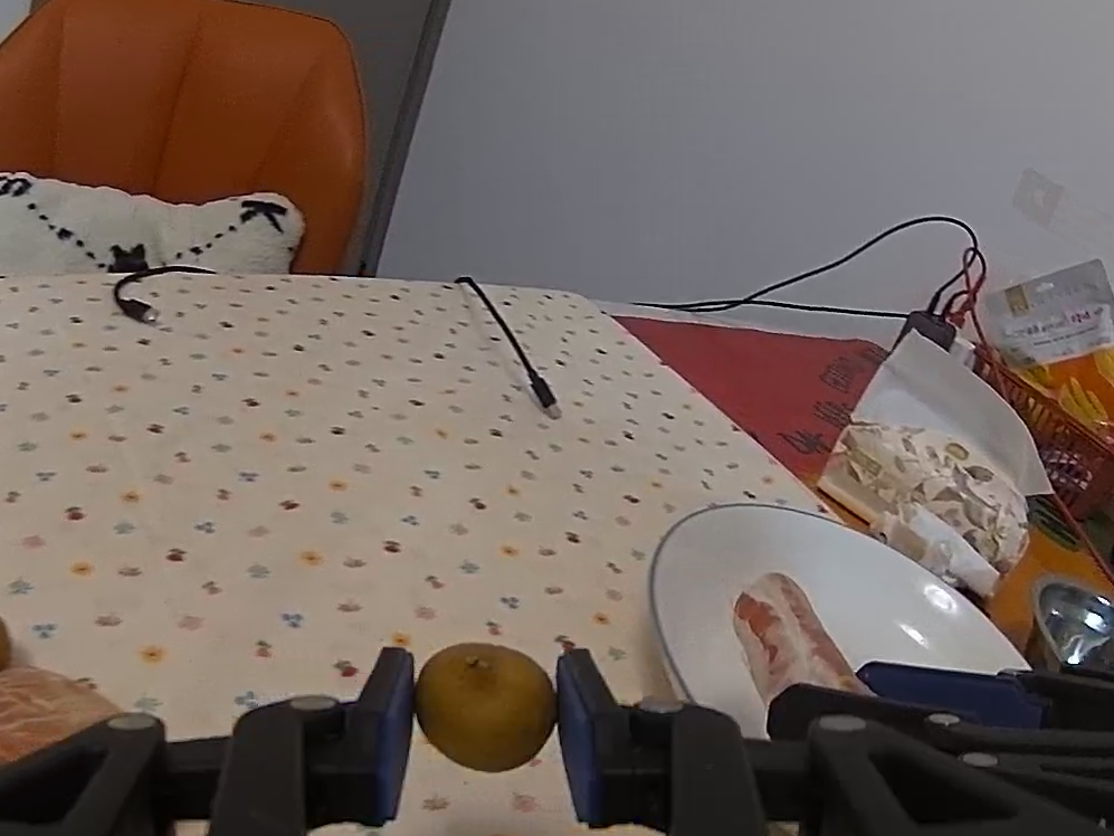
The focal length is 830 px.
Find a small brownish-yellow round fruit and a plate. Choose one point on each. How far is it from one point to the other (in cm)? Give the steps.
Small brownish-yellow round fruit: pixel (484, 706), depth ≈ 14.4 cm
Plate: pixel (835, 573), depth ≈ 37.5 cm
Difference across the image ≈ 16.7 cm
Depth difference = 37.5 - 14.4 = 23.1 cm
Straight-line distance = √(difference across the image² + depth difference²) = √(16.7² + 23.1²) = 28.5 cm
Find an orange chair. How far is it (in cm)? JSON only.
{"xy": [163, 116], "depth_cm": 82.0}
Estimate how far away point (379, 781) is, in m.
0.10
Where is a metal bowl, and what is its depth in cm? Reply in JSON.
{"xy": [1086, 619], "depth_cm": 39.3}
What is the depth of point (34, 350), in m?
0.38
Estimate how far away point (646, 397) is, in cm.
54.7
